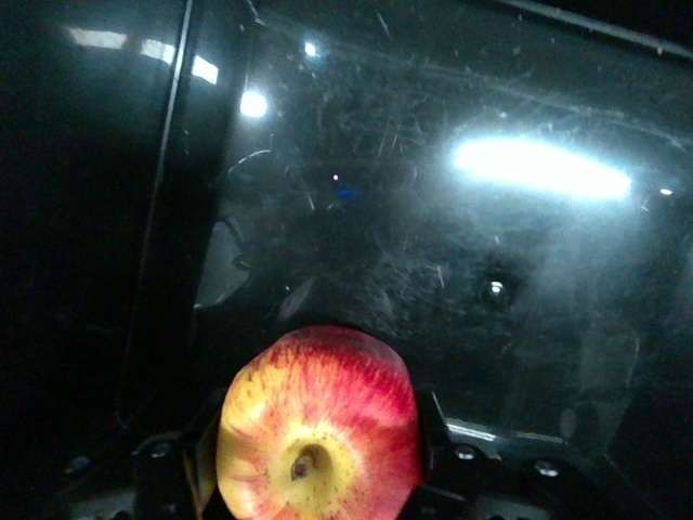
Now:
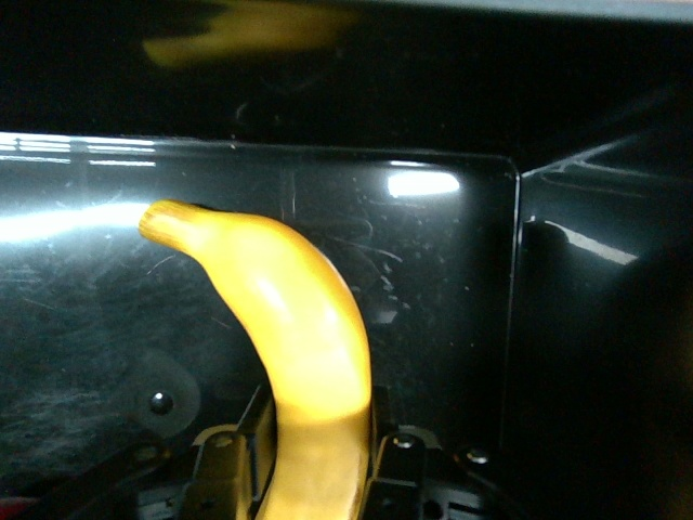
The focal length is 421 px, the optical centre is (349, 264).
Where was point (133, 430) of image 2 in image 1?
[460, 332]
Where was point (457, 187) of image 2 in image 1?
out of view
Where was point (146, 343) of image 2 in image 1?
[507, 257]
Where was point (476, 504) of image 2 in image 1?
on the gripper
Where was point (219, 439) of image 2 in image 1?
on the gripper
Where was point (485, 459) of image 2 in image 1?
on the gripper
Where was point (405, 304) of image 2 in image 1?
out of view
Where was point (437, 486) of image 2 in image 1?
on the gripper
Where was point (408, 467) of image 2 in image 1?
on the gripper
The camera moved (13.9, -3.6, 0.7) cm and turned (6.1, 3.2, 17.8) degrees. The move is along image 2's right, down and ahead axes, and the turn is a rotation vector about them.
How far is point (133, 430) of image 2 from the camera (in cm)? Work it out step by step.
Same point in image 1: (460, 332)
Lens distortion: small
Without the rotation = (460, 332) rotated by (-6.1, -3.2, -17.8) degrees = (460, 343)
Disparity in x = 460 - 133 = 327 px
Pixels from centre = 460 - 349 = 111 px
Depth = (focal length * move right - pixels from centre * move ahead) / disparity = (421 * 13.9 - 111 * 0.7) / 327 = (5851.9 - 77.7) / 327 = 5774.2 / 327 = 17.7 cm
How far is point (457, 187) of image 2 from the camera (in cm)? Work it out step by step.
Same point in image 1: out of view, so can't triangulate
Depth ≈ 17.7 cm
